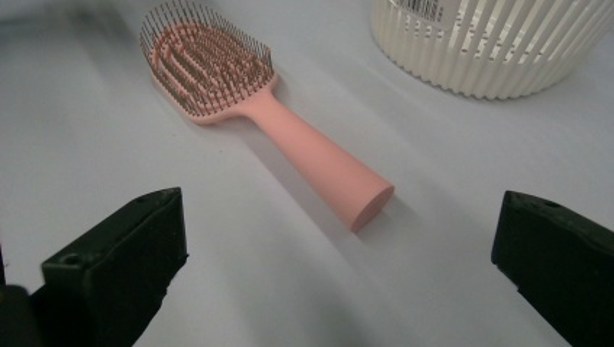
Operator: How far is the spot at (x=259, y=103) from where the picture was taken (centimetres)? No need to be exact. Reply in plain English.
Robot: Along the camera's viewing axis, the spot at (x=259, y=103) is 19 cm out.
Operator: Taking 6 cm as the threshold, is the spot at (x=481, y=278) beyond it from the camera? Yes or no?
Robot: Yes
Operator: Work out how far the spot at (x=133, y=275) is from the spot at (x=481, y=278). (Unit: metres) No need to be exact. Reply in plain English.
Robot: The spot at (x=133, y=275) and the spot at (x=481, y=278) are 0.14 m apart.
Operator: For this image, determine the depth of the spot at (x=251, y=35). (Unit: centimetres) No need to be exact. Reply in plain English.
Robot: The spot at (x=251, y=35) has a depth from the camera of 27 cm.
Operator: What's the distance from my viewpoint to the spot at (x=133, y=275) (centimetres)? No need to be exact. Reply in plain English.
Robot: The z-distance from the camera to the spot at (x=133, y=275) is 6 cm.
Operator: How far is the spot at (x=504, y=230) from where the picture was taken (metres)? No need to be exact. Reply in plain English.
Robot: Along the camera's viewing axis, the spot at (x=504, y=230) is 0.09 m out.
